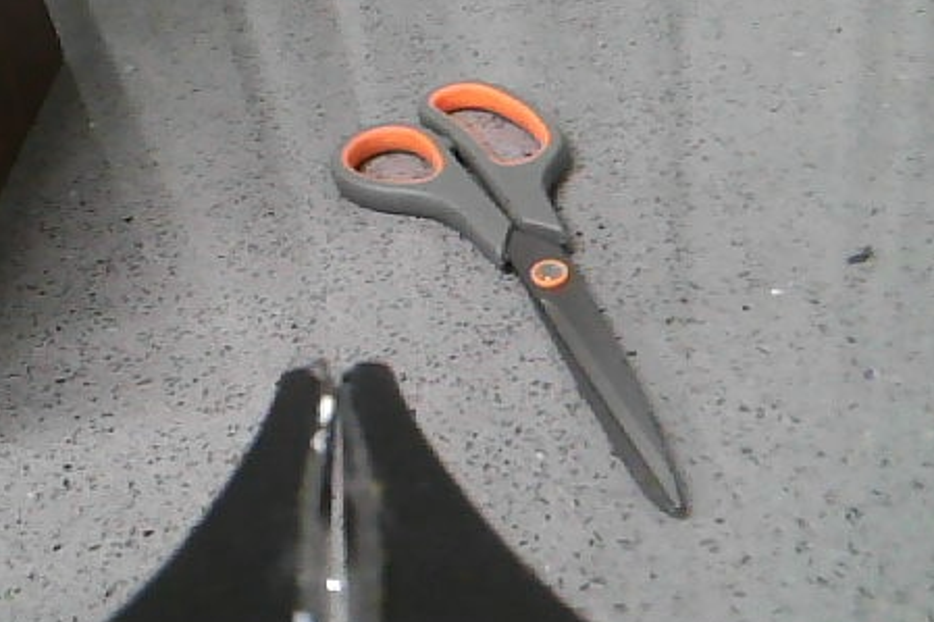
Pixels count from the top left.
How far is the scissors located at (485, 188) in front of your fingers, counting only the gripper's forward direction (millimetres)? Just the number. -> 219
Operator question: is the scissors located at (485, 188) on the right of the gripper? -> yes
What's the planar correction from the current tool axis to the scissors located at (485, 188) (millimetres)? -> right 54; down 58
